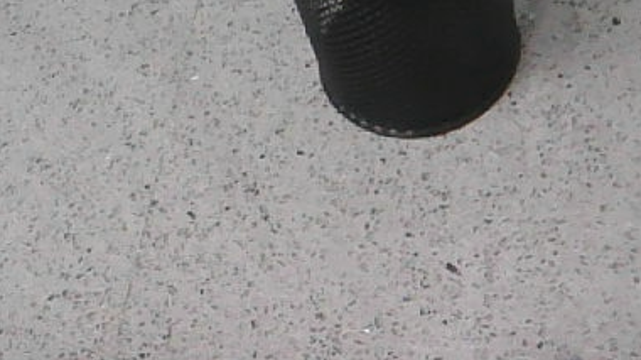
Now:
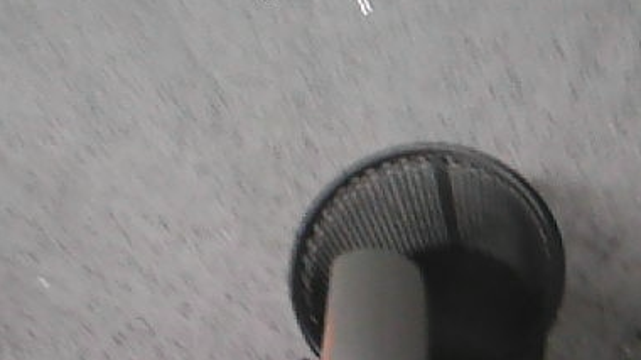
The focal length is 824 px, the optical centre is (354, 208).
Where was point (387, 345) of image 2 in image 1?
moved
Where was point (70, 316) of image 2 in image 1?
[17, 95]
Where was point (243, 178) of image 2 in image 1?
out of view
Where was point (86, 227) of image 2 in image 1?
[30, 14]
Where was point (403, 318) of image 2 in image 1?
moved
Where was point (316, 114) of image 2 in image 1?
out of view
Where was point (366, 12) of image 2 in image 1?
out of view
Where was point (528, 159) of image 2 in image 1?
out of view
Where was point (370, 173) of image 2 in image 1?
out of view
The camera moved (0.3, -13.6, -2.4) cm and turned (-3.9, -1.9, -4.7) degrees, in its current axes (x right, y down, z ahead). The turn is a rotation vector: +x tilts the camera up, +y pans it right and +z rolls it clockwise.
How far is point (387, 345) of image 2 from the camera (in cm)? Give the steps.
Same point in image 1: it moved, so can't triangulate
Estimated depth ≈ 8.1 cm
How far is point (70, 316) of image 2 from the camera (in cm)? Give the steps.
Same point in image 1: (17, 95)
Lens distortion: small
With the camera's turn undone = (17, 95) rotated by (3.9, 1.9, 4.7) degrees = (57, 13)
Parallax in y = 13 - 316 = -303 px
Pixels from centre = 13 - 208 = -195 px
Depth = (focal length * move down - pixels from centre * move ahead) / parallax = (824 * (-13.6) - (-195) * (-2.4)) / (-303) = (-11206.4 - 468) / (-303) = -11674.4 / (-303) = 38.5 cm
